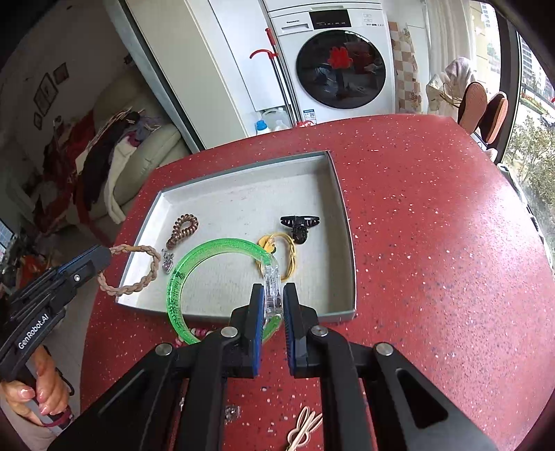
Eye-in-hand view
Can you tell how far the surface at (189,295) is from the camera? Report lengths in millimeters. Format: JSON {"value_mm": 238}
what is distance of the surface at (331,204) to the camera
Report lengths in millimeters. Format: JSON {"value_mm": 251}
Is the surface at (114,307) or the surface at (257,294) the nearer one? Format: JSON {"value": "surface at (257,294)"}
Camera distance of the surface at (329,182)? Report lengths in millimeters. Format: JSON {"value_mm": 274}
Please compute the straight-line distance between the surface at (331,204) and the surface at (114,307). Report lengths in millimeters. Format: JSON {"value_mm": 369}
